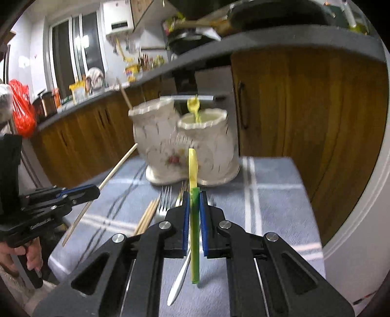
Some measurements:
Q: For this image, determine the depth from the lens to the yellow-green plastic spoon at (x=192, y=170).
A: 12.6cm.
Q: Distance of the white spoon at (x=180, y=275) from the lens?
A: 13.9cm.
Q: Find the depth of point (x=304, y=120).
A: 27.5cm.
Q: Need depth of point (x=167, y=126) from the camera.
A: 22.8cm.
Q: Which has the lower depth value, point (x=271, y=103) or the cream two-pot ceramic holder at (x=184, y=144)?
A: The cream two-pot ceramic holder at (x=184, y=144).
